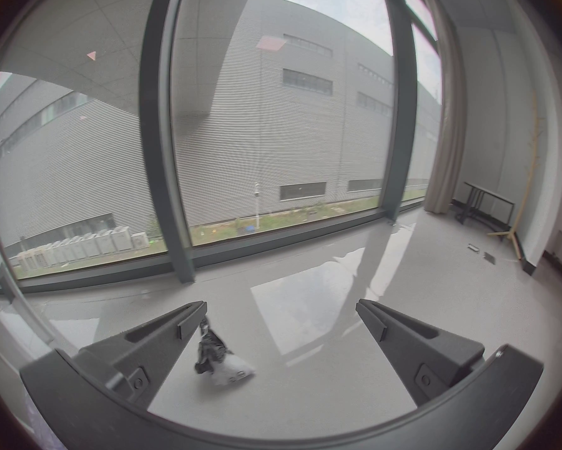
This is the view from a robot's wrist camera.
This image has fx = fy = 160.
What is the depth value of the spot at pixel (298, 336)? approximately 17.7 in
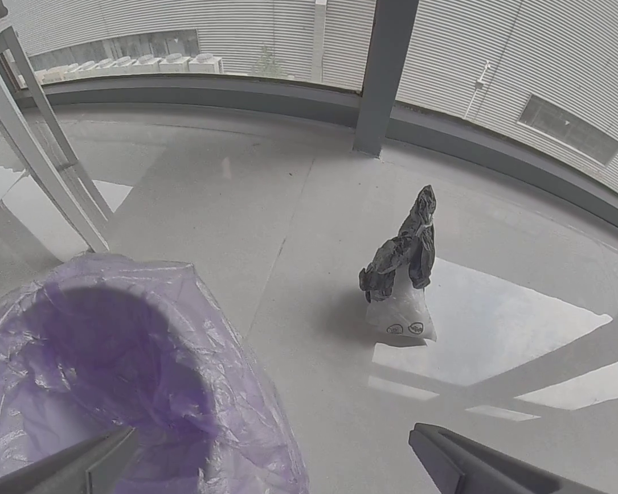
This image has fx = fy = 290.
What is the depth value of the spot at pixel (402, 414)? approximately 14.6 in
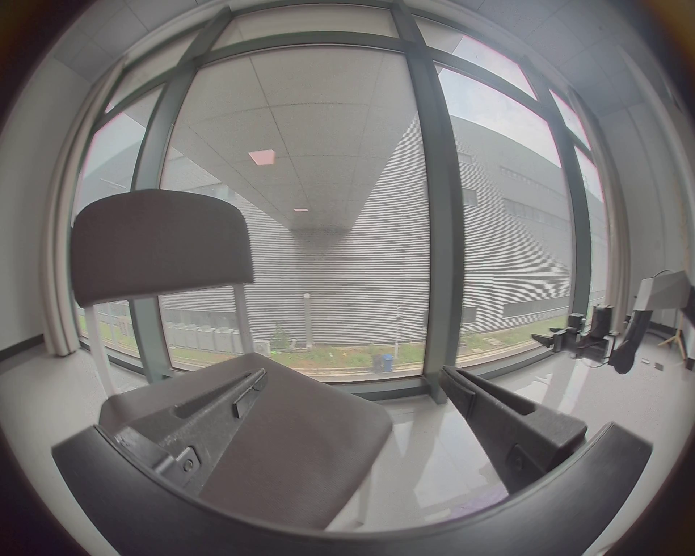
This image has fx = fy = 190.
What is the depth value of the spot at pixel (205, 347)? approximately 30.5 in
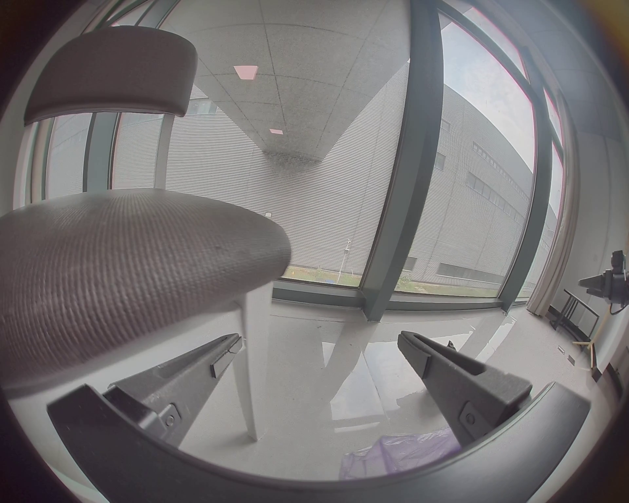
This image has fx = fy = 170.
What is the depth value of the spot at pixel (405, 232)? approximately 22.4 in
